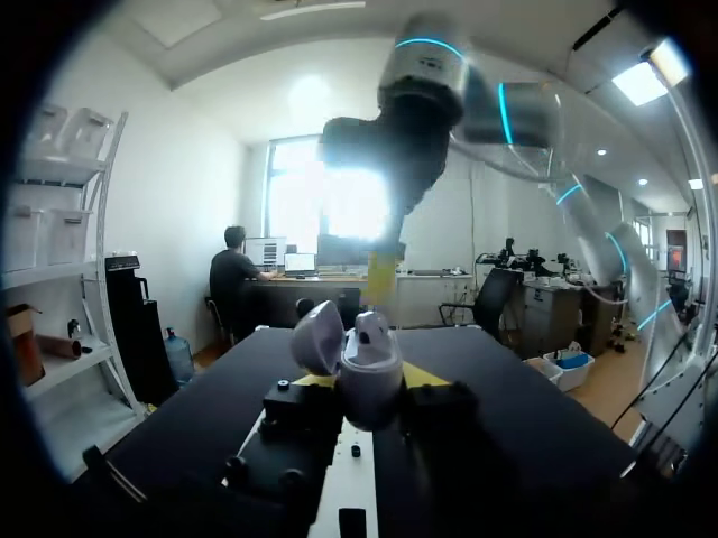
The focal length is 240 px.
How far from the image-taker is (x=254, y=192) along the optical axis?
111.73 inches

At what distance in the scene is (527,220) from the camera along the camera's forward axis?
2.698 metres

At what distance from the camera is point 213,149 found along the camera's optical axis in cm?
198.9

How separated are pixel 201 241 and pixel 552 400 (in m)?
2.760

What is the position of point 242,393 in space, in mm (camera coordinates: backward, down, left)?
(-320, 203, 214)

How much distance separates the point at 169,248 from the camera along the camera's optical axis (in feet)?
5.027

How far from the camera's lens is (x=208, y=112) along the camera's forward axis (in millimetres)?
1687

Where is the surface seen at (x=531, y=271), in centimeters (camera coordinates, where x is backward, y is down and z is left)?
(-165.3, -2.0, -135.7)

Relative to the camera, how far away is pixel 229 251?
74.36 inches

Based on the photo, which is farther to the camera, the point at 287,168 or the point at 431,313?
the point at 287,168

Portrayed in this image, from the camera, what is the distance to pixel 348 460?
0.661ft

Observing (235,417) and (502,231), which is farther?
(502,231)

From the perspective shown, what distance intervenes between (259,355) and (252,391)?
0.514 ft

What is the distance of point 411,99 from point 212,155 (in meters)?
2.833

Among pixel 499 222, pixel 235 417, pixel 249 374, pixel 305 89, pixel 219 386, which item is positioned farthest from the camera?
pixel 499 222

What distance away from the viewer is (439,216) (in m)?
2.824

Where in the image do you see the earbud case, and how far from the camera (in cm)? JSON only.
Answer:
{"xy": [370, 361], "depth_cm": 8.7}

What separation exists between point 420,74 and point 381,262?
176 mm
